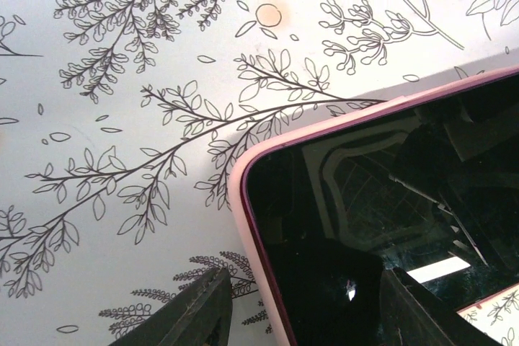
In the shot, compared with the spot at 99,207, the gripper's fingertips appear lower.
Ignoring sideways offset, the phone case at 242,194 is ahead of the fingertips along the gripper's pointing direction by 0.3 in.
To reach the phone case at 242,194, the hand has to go left.
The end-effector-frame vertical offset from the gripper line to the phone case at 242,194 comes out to 1.1 in up.
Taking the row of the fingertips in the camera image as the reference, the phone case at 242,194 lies above it.
